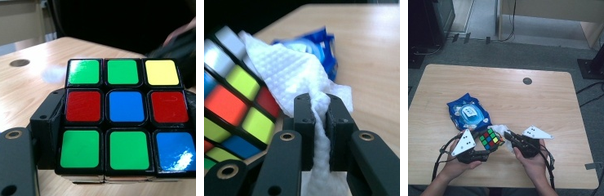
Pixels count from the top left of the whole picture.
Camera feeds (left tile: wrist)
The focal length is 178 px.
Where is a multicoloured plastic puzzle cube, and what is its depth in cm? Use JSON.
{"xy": [125, 117], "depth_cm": 8.2}
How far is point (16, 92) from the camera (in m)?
0.34
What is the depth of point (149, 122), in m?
0.08
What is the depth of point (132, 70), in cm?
9.4
